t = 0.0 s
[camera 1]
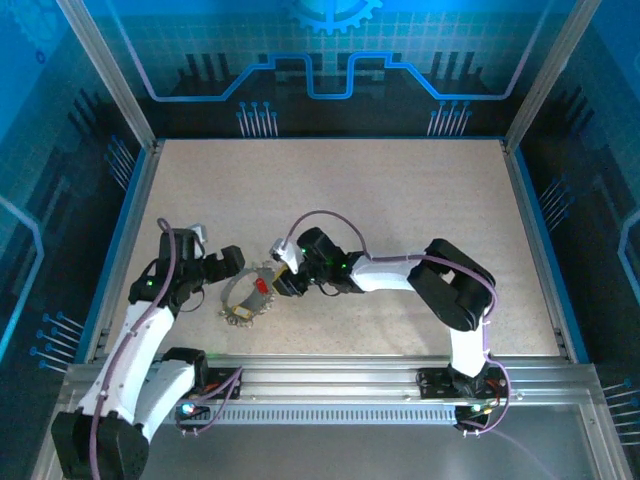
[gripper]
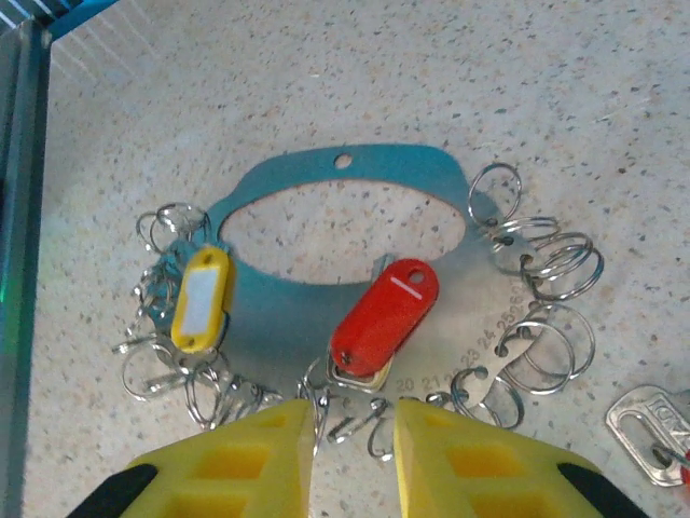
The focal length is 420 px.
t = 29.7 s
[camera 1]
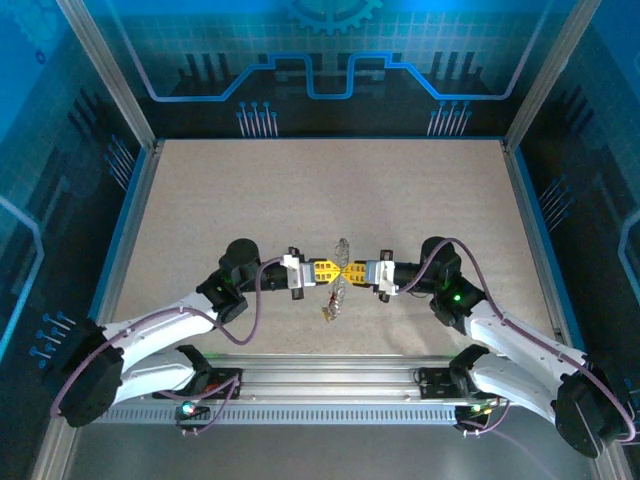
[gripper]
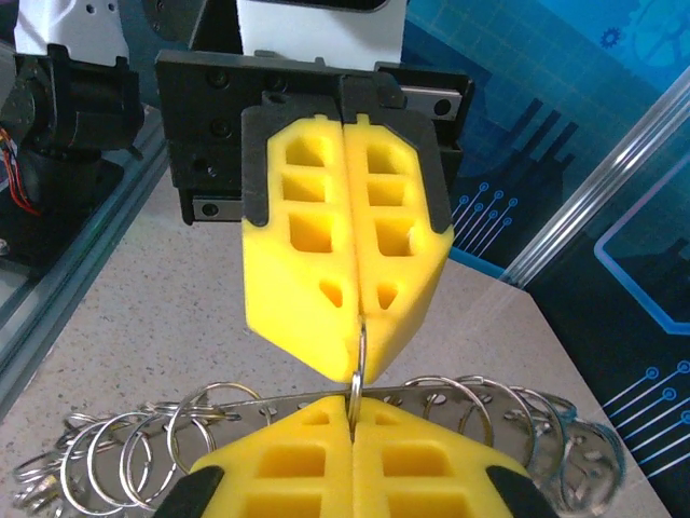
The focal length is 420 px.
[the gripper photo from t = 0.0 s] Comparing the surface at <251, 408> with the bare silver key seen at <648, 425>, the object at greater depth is the surface at <251, 408>.
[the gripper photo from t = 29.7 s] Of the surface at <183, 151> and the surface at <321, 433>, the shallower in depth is the surface at <321, 433>.
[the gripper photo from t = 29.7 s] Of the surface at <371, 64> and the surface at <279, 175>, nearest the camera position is the surface at <279, 175>.
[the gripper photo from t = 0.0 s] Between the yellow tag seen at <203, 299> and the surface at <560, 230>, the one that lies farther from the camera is the yellow tag seen at <203, 299>.
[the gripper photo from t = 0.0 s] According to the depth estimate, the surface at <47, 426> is 192 millimetres from the camera.
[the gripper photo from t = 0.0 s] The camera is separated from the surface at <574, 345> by 134 millimetres.
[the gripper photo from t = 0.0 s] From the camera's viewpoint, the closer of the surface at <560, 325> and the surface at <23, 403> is the surface at <560, 325>.
